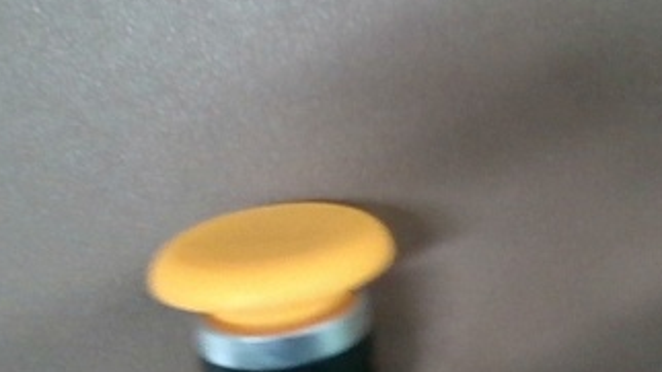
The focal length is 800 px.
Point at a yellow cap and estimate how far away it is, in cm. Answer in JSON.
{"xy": [268, 268], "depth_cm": 11.9}
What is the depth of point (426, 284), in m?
0.148
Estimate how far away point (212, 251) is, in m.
0.127
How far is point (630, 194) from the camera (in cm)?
14.1
